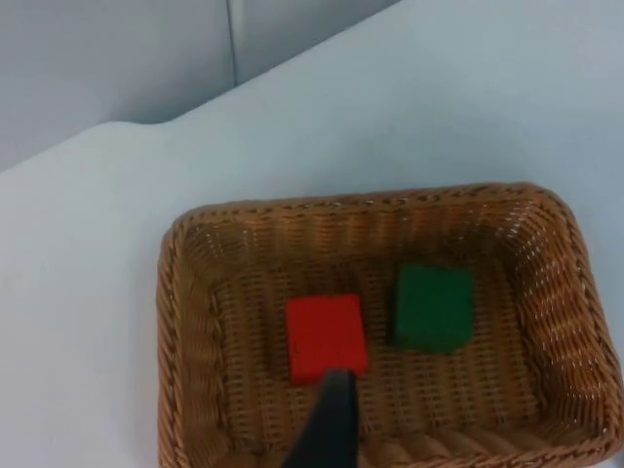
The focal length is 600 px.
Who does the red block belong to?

The photo can't tell us who owns the red block.

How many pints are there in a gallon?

Eight pints

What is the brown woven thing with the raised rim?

It's a wicker-style basket.

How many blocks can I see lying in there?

There are two blocks.

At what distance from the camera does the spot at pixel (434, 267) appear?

It's about 0.410 m away.

